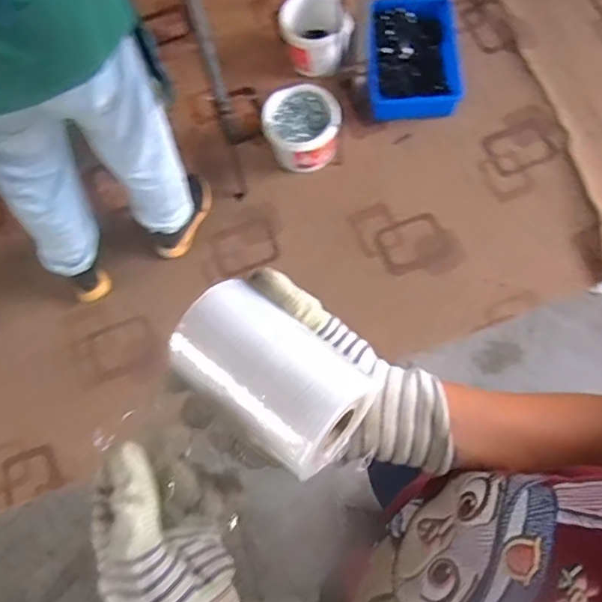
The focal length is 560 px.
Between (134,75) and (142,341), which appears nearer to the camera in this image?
(134,75)

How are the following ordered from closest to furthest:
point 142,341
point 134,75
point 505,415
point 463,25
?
1. point 505,415
2. point 134,75
3. point 142,341
4. point 463,25

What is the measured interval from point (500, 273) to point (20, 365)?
1.31 meters

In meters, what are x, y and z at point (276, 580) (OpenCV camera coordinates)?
(-0.057, 0.653, 1.318)

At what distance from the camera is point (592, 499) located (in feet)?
0.82

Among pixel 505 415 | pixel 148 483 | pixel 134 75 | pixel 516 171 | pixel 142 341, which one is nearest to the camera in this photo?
pixel 148 483

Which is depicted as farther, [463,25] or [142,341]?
[463,25]

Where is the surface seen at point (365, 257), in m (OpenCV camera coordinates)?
(0.175, -0.117, 1.525)

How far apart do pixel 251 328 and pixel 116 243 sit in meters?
1.28

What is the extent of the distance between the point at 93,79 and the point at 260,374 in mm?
752

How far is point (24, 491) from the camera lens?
1386 mm

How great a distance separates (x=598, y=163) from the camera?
1592 mm

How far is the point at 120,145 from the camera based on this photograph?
1134 mm

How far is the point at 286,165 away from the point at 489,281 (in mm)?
646

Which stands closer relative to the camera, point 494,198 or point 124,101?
point 124,101

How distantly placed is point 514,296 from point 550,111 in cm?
63.6

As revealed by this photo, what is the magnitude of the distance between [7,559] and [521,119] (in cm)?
183.3

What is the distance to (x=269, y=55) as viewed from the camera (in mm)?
1950

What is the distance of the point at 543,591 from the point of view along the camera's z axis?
0.777 feet

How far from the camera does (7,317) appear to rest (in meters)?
1.55

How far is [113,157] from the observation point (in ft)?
3.80

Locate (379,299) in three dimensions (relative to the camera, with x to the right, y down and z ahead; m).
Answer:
(0.209, -0.003, 1.511)

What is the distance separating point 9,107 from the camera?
0.84 meters
